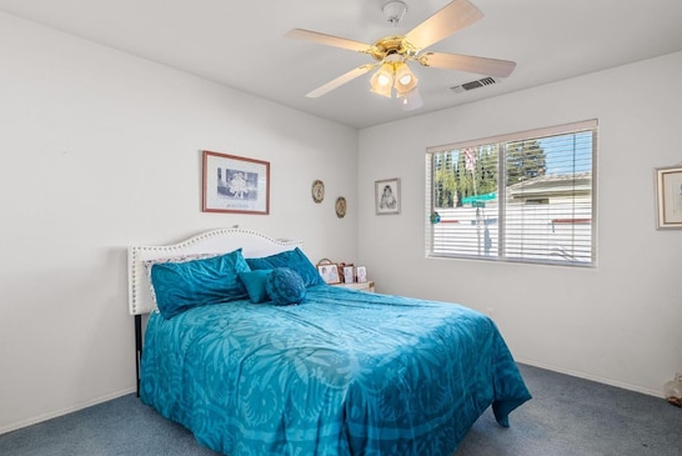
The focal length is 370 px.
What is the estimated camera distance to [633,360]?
2.82 meters

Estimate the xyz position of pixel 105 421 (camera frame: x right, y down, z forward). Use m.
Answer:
(-1.52, 1.25, 2.42)

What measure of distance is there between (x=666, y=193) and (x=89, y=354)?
14.1 feet

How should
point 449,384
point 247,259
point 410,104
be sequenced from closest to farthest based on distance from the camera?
point 449,384
point 410,104
point 247,259

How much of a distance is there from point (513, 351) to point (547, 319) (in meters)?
0.46

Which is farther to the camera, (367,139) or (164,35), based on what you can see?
(367,139)

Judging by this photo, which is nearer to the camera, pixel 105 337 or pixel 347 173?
pixel 105 337

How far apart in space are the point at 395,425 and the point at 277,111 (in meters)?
3.19

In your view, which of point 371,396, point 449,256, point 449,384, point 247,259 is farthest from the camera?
point 449,256

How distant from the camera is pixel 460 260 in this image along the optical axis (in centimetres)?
381

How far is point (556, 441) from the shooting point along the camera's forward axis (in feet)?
7.09

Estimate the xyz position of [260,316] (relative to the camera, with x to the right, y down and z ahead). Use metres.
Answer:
(-0.49, 0.54, 2.25)

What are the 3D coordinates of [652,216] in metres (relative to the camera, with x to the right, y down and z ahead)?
(2.33, -0.08, 2.73)

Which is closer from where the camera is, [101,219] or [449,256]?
[101,219]

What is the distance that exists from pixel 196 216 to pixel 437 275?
2491 mm

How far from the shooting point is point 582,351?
121 inches

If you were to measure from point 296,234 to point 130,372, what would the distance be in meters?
1.92

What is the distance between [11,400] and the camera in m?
2.31

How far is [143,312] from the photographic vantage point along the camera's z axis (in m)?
2.76

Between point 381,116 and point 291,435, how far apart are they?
137 inches

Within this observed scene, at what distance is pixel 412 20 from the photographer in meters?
2.23

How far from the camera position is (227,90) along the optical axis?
3.39 meters

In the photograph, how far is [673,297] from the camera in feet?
8.74
